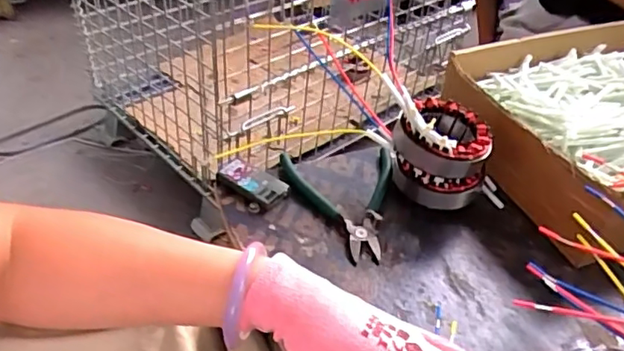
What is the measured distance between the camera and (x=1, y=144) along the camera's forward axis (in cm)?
151.2

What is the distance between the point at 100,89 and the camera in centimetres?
145.0

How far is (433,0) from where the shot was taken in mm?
1371

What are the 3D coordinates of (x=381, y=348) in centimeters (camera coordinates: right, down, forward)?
(4.1, 10.2, 33.9)

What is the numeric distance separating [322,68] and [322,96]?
0.116 meters

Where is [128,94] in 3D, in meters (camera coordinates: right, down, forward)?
(-0.440, -0.195, 1.374)

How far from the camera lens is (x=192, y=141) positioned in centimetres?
120.3

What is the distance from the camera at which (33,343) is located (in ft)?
1.295

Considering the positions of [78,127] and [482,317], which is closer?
[482,317]

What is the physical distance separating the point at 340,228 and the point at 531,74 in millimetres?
283

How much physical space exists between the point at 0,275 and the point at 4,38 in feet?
5.887

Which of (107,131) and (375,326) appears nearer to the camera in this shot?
(375,326)

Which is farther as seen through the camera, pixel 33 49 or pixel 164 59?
pixel 33 49

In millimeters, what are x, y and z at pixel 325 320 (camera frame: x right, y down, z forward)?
(8, 86, 344)

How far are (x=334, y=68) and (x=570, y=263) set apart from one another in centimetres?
77.5

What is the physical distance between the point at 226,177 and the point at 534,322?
30.4 centimetres

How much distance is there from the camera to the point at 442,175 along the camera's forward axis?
0.516 metres

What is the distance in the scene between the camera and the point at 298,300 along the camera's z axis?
0.349 m

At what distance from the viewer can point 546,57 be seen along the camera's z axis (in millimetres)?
672

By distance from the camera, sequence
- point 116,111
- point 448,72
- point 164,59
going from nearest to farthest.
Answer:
point 448,72
point 164,59
point 116,111

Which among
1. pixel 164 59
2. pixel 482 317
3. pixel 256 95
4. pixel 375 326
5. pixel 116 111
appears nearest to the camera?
pixel 375 326

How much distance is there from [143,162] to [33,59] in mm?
644

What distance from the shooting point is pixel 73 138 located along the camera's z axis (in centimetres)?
150.8
